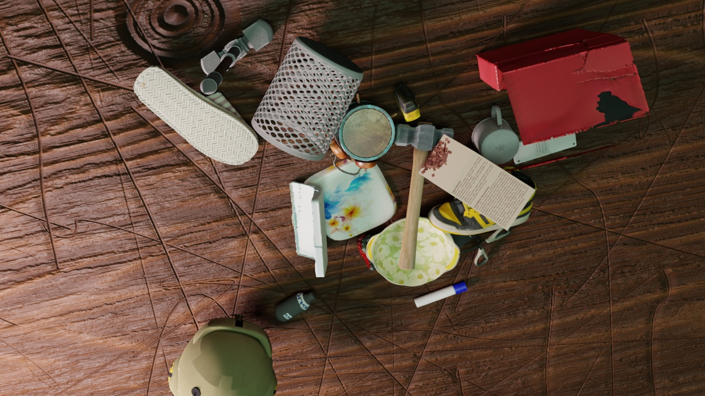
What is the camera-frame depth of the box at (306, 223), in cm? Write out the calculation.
Edges: (309, 185), (316, 277)
Physical size parallel to the image plane ≈ 20.5 cm
Size in pixels = sqrt((316 - 309)^2 + (277 - 185)^2) = 92 px
Focal length ≈ 510 px
Distance = focal length * physical size / size in pixels = 510 * 20.5 / 92 = 113.6 cm
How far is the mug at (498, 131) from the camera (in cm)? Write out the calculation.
Edges: (483, 119), (509, 161)
Physical size parallel to the image plane ≈ 10.3 cm
Size in pixels = sqrt((509 - 483)^2 + (161 - 119)^2) = 49 px
Distance = focal length * physical size / size in pixels = 510 * 10.3 / 49 = 107.2 cm
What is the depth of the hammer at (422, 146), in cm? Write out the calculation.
Edges: (426, 123), (408, 269)
Physical size parallel to the image plane ≈ 31.6 cm
Size in pixels = sqrt((426 - 408)^2 + (269 - 123)^2) = 147 px
Distance = focal length * physical size / size in pixels = 510 * 31.6 / 147 = 109.6 cm
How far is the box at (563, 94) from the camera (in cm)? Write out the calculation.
Edges: (481, 80), (629, 42)
Physical size parallel to the image plane ≈ 25.9 cm
Size in pixels = sqrt((629 - 481)^2 + (80 - 42)^2) = 153 px
Distance = focal length * physical size / size in pixels = 510 * 25.9 / 153 = 86.3 cm
